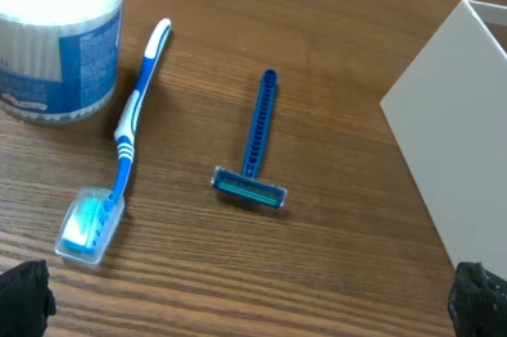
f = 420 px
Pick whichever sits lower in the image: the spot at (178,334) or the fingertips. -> the spot at (178,334)
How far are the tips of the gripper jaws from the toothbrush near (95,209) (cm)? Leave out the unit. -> 13.2
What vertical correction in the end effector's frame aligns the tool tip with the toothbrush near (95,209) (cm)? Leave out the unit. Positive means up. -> -4.9
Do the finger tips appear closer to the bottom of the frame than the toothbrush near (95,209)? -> yes
